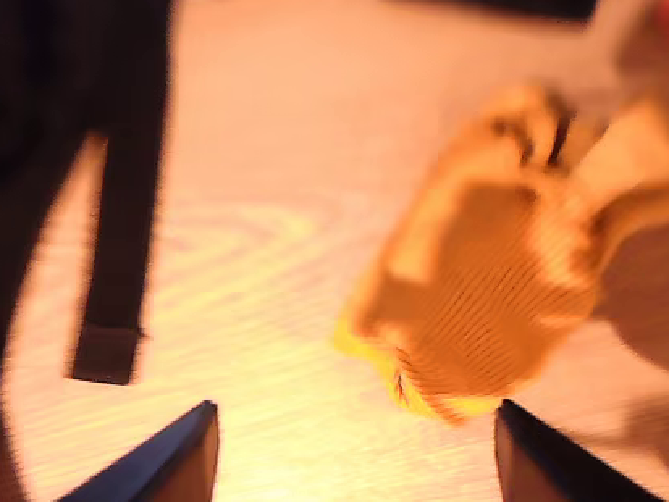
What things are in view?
Ribbed orange fabric, dark strap and material, wood-grain surface, gripper tips

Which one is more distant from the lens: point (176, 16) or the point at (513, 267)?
I think point (176, 16).

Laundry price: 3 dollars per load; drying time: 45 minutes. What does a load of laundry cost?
A load of laundry costs 3 dollars.

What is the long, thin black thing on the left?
A dark strap

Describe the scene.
A crumpled orange-yellow piece of ribbed fabric lies on a light wood-grain surface under warm light. Dark material with a hanging strap is on the left, and two dark gripper tips poke in from the bottom edge. The picture is blurry.

